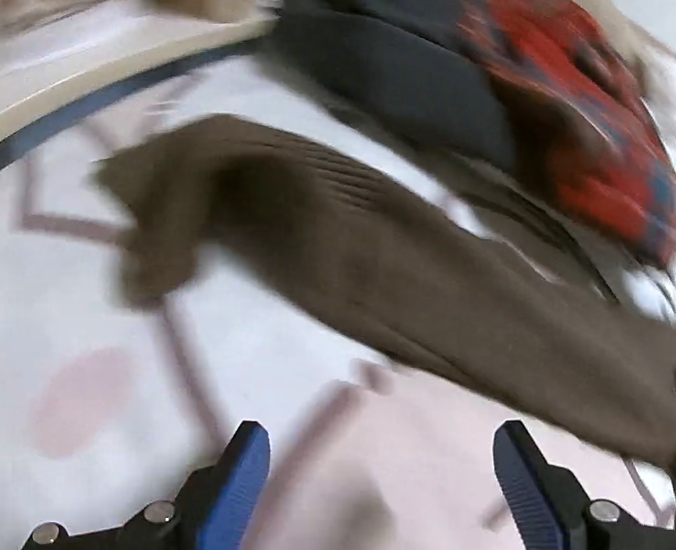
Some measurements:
The z-distance from the camera to the sleeve seen at <354, 277> is 0.18 metres.
The nearer to the camera, of the surface at <485, 253> and the surface at <465, 196>, is the surface at <485, 253>.
Between the surface at <304, 129> and the surface at <286, 376>, the one that comes first in depth is the surface at <286, 376>.
The scene depth at the surface at <374, 493> is 0.13 metres.
The distance between the lens and the surface at <212, 363> is 0.14 metres.
The z-distance from the camera to the surface at <187, 396> is 0.13 metres.
As the crow flies, the sleeve seen at <354, 277> to the surface at <212, 363> is 0.07 metres.
